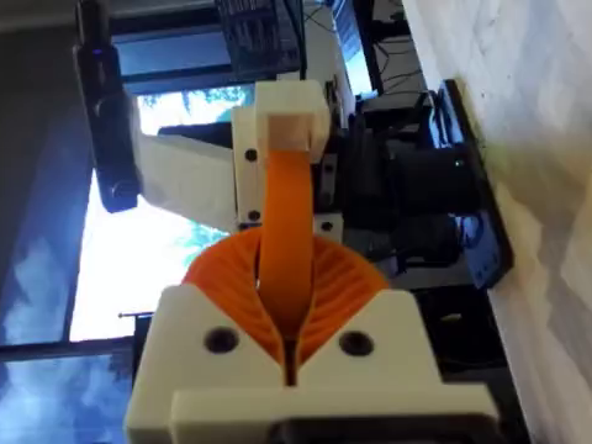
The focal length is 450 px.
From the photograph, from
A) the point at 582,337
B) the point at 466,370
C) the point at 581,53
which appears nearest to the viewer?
the point at 581,53

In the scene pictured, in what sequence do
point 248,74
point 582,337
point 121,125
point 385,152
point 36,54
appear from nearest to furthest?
1. point 582,337
2. point 121,125
3. point 385,152
4. point 248,74
5. point 36,54

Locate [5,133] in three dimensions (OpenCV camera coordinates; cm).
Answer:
(-213.3, -64.9, 320.5)

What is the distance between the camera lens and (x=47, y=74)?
3.42 meters

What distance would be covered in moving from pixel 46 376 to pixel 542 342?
284.9cm

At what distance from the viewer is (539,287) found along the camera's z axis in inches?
12.85

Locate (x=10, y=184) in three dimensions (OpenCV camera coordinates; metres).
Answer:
(-1.981, -0.261, 3.036)

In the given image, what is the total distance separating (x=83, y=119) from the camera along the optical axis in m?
3.25

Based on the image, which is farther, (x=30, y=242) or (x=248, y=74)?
(x=30, y=242)

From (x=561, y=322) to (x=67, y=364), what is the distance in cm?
281.6

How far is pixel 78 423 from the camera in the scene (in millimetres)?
2448

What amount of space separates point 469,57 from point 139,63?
386.6 centimetres

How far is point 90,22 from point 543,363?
387mm

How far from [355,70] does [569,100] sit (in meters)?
0.91

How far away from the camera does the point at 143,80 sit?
12.327ft

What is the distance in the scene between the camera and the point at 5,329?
8.682ft

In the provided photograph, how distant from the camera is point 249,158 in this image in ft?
0.88

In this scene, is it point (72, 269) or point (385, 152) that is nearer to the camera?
point (385, 152)

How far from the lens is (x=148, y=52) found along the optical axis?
3.79 metres

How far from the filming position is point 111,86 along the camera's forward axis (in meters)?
0.30

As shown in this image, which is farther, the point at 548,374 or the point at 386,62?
the point at 386,62

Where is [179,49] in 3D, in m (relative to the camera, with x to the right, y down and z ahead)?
(-0.994, -1.470, 3.783)

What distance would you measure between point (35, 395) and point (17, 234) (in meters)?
1.04
